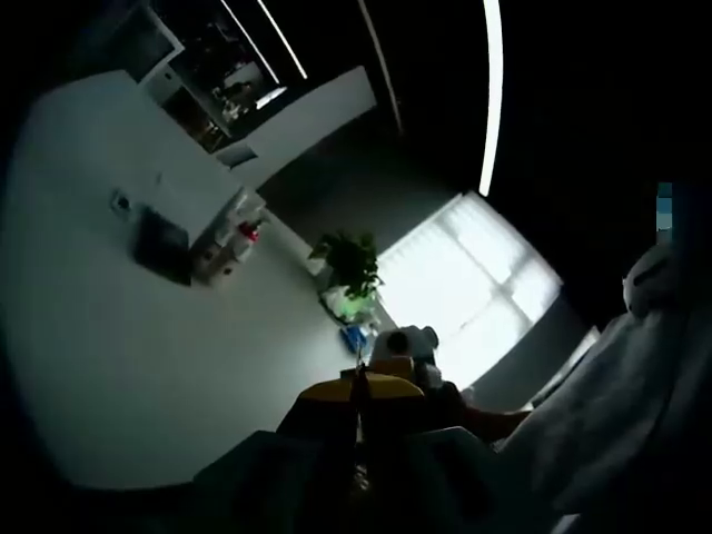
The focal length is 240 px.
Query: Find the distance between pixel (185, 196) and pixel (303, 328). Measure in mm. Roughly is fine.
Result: 495 mm
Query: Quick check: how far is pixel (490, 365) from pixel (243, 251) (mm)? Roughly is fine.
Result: 2461 mm
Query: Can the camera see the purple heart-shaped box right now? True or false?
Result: False
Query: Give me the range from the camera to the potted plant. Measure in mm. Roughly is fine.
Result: 1172 mm
